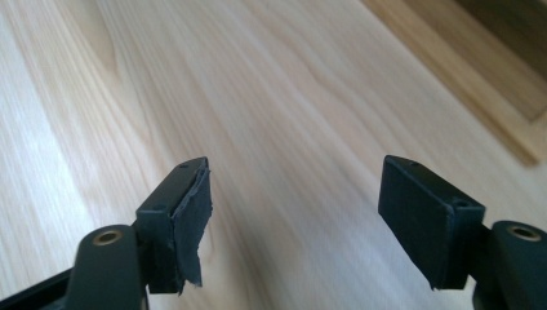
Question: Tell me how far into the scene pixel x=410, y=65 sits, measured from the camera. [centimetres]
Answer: 20.2 centimeters

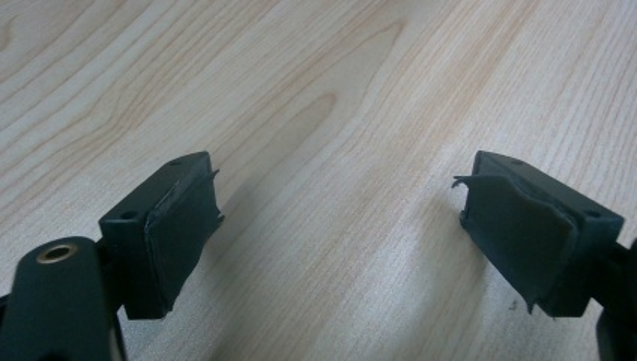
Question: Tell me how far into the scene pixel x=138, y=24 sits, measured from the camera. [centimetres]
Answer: 13.6 centimeters

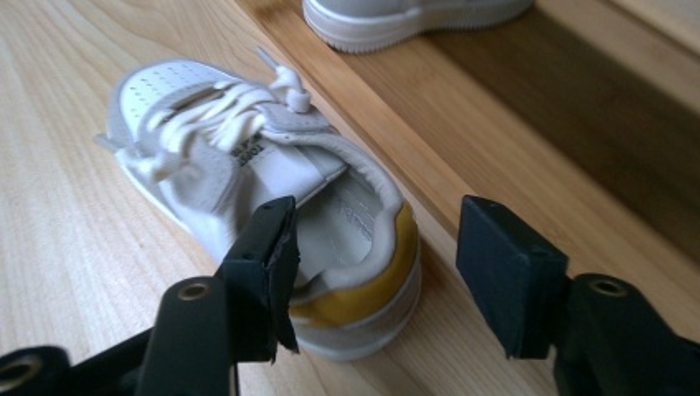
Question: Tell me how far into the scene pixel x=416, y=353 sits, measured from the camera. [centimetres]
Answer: 14.3 centimeters

